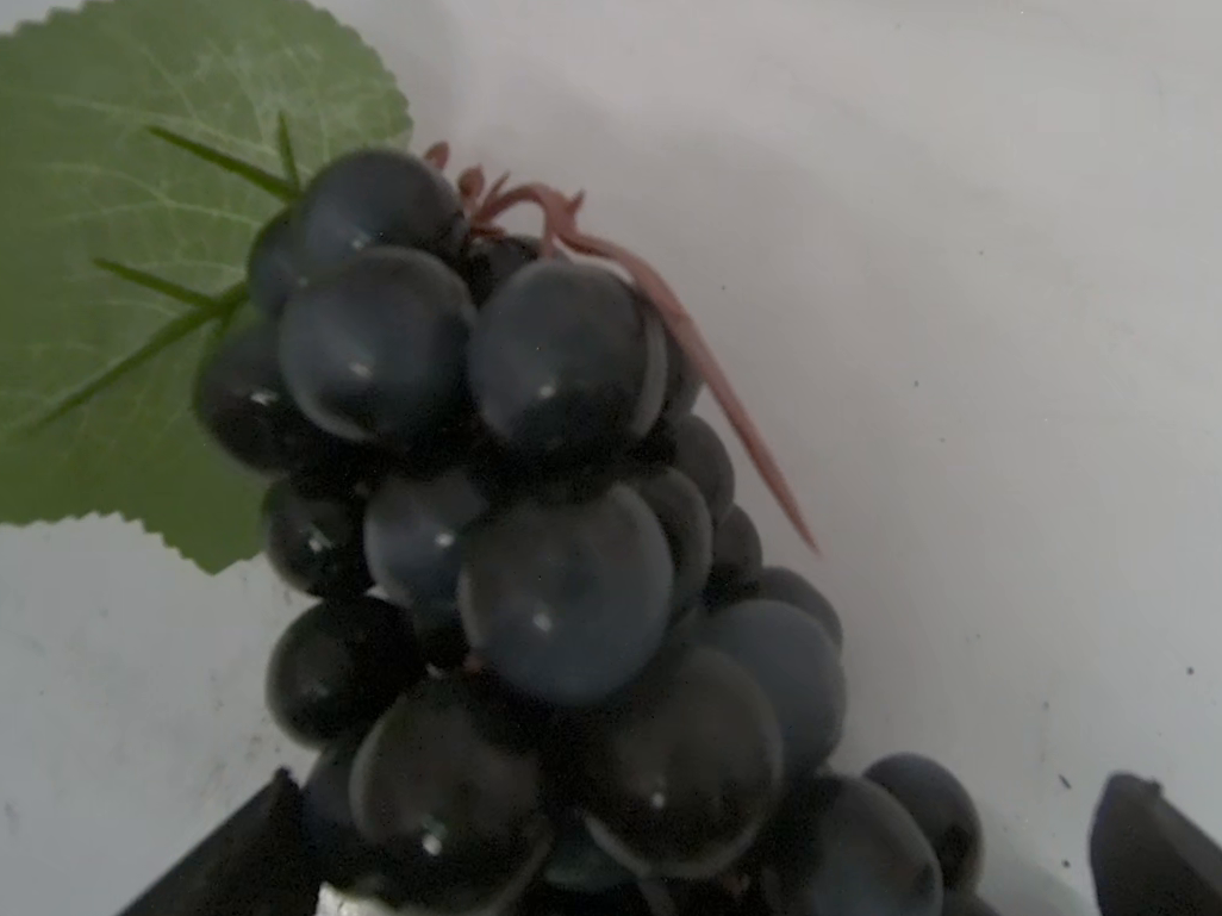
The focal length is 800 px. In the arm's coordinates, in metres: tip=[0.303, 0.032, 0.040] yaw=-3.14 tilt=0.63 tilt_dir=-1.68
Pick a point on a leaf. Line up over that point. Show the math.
Leaf: at (111, 143)
Spot straight below the gripper: (708, 823)
Gap right in the image ≈ -0.073 m
Gap up in the image ≈ 0.076 m
Image right, in the arm's axes = (cos(yaw), sin(yaw)) = (cos(-3.14), sin(-3.14)) = (-1.000, -0.002)
Image up, in the arm's axes = (-sin(yaw), cos(yaw)) = (0.002, -1.000)
Move = gap right · image right + gap up · image up = -0.073 · (-1.000, -0.002) + 0.076 · (0.002, -1.000) = (0.073, -0.076) m
Target = tip + move = (0.303, 0.032) + (0.073, -0.076) = (0.376, -0.044) m
Length of the move = √(0.073² + (-0.076)²) = 0.105 m
Lined up already (within 0.02 m)? 0.105 ≥ 0.02, so no
